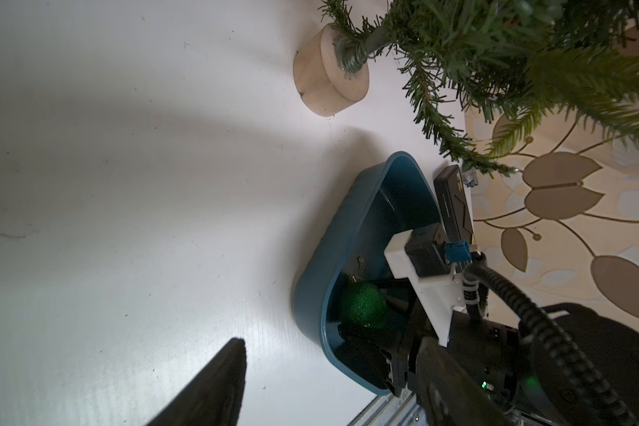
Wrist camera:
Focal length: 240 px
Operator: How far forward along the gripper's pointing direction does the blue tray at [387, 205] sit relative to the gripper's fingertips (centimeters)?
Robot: 28.1 cm
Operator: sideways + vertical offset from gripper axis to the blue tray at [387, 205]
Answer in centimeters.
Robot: right 8.6 cm and down 7.0 cm
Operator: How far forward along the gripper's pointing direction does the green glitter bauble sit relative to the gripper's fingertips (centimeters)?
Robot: 13.7 cm
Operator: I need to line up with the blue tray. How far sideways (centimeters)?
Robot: right 8.6 cm
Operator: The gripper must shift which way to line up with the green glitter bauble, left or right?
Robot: right
